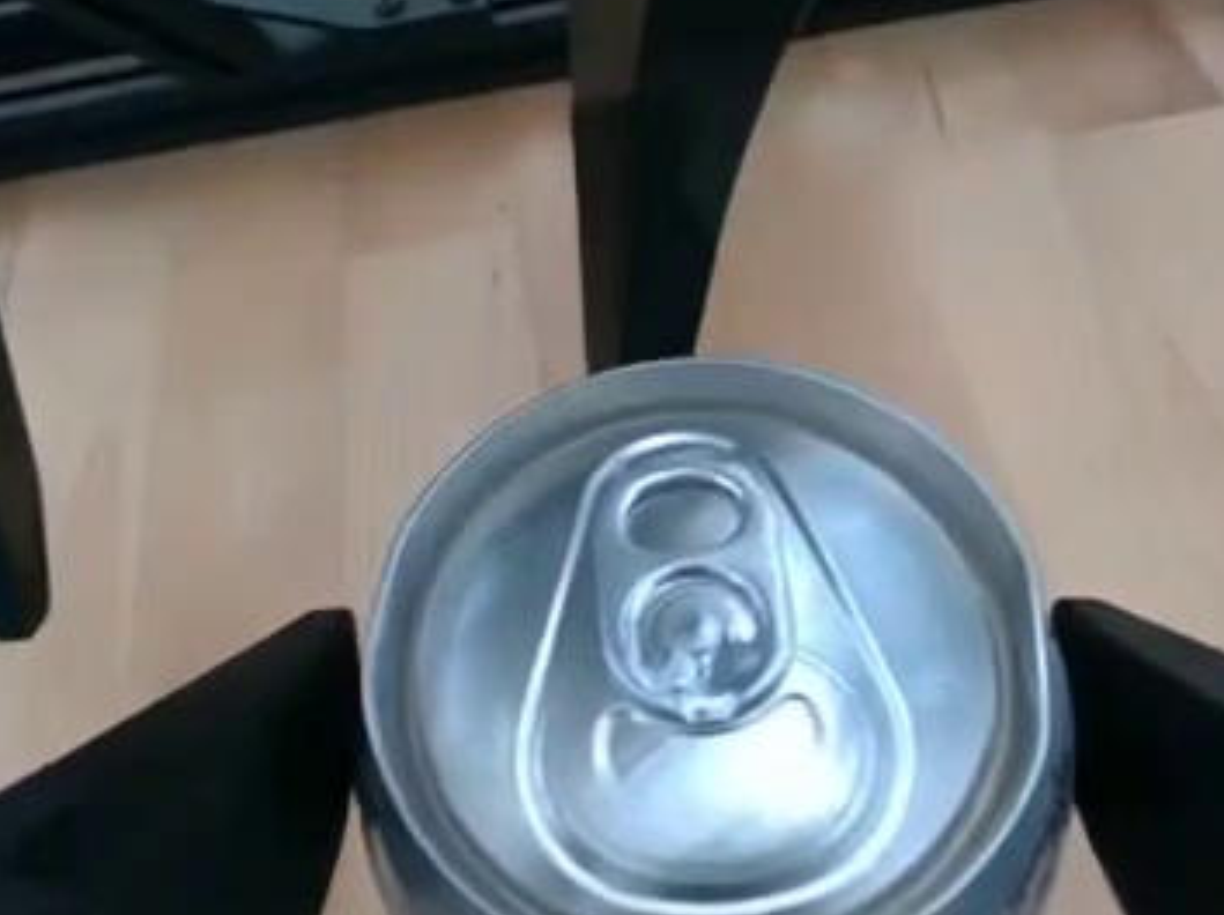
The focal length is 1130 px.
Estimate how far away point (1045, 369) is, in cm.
25.1
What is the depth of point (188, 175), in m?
0.328
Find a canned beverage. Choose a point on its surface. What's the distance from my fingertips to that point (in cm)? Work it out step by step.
Where the fingertips would meet: at (712, 680), depth ≈ 10.9 cm
Canned beverage: at (716, 791), depth ≈ 8.6 cm
Ahead = object depth − fingertip depth = 8.6 − 10.9 = -2.3 cm
Right of the fingertips ≈ -0.2 cm
Down from the fingertips ≈ 0.5 cm
Distance = √(ahead² + right² + down²) = √((-2.3)² + (-0.2)² + 0.5²) = 2.4 cm
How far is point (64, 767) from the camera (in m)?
0.073
